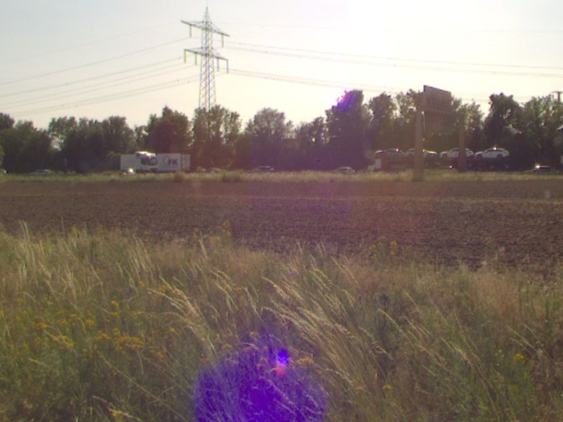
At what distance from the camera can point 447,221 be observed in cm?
1589

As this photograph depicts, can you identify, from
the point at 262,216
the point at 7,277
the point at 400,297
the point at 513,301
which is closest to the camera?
the point at 513,301

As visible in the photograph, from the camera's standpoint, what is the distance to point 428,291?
253 inches

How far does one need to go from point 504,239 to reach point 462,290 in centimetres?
586

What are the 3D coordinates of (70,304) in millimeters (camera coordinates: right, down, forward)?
(-1852, 793, 6604)

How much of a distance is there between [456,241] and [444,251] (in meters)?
1.09

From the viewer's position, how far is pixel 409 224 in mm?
15297

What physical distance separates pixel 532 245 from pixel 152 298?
6.62 m

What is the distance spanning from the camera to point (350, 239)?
1245cm

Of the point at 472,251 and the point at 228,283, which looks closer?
the point at 228,283

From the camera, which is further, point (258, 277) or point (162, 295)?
point (258, 277)

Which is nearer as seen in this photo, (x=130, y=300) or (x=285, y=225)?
(x=130, y=300)

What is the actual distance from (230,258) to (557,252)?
5202 millimetres

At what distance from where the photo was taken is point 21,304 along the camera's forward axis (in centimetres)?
757

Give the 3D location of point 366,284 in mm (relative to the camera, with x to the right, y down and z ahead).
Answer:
(808, 662, 6946)

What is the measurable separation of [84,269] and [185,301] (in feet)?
4.16

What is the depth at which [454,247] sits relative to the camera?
37.0ft

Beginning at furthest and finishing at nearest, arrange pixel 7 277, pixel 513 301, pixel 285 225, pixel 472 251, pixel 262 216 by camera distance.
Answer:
pixel 262 216, pixel 285 225, pixel 472 251, pixel 7 277, pixel 513 301

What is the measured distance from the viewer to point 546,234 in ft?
41.6

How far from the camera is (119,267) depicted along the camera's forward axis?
25.4ft

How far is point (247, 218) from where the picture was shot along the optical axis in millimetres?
17355

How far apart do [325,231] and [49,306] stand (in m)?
7.24

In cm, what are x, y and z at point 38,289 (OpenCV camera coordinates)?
(-226, 70, 699)
